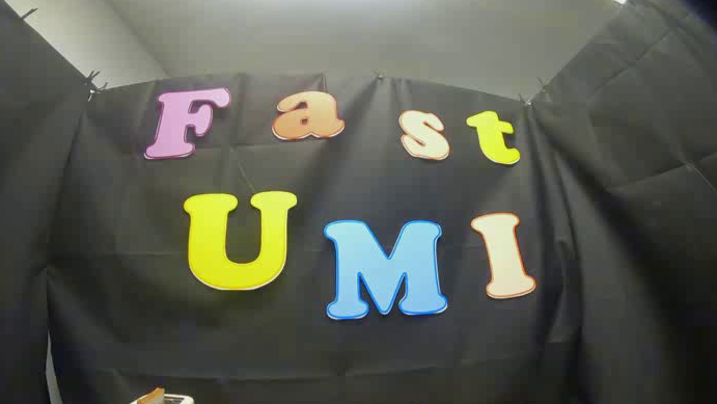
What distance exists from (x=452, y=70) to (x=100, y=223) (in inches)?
88.21

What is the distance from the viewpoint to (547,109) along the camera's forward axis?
1.29 m

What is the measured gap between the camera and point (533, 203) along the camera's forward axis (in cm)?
111.2

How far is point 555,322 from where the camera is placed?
90.5 centimetres

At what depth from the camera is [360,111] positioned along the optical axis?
3.788ft

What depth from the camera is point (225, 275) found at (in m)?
0.81

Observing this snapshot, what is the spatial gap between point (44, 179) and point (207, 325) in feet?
2.50

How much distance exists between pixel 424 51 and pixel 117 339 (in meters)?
2.37

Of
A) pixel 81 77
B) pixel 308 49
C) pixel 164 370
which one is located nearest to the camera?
pixel 164 370

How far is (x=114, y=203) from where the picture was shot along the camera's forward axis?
0.83 meters

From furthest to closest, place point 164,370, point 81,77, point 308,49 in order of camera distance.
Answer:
point 308,49 → point 81,77 → point 164,370

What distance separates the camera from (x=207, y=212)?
878 mm

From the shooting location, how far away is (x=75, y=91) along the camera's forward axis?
88.8 centimetres

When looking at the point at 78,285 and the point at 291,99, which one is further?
the point at 291,99

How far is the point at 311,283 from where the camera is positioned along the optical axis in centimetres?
85.1

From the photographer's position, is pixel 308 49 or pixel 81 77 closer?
pixel 81 77

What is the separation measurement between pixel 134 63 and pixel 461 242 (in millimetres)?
2232

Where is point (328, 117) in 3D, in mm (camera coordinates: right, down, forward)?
(-93, -329, 1117)

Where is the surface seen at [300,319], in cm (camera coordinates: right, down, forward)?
(-14.6, 33.7, 80.0)

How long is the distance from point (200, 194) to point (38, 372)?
2.555ft

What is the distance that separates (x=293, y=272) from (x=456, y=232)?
0.50 meters

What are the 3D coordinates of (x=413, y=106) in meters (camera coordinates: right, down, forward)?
(0.207, -0.417, 1.222)

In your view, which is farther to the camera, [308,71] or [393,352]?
[308,71]
